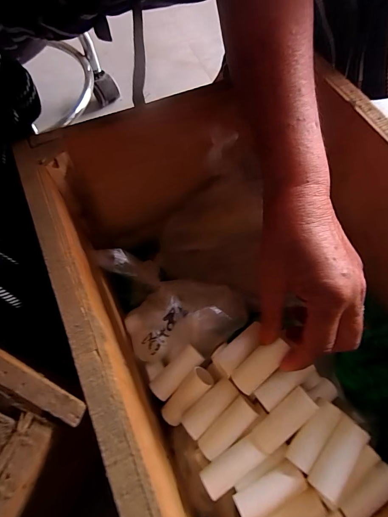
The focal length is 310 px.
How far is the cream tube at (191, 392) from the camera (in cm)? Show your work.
Edges: (208, 371), (165, 421)
Real size ≈ 6.1 cm
Apparent size = √((208 - 165)² + (421 - 371)²) = 66 px
Depth = focal length · real size / apparent size = 310 · 6.1 / 66 = 28.7 cm
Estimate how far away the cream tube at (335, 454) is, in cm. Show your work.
Edges: (356, 423), (320, 494)
Real size ≈ 6.1 cm
Apparent size = √((356 - 320)² + (494 - 423)²) = 80 px
Depth = focal length · real size / apparent size = 310 · 6.1 / 80 = 23.6 cm
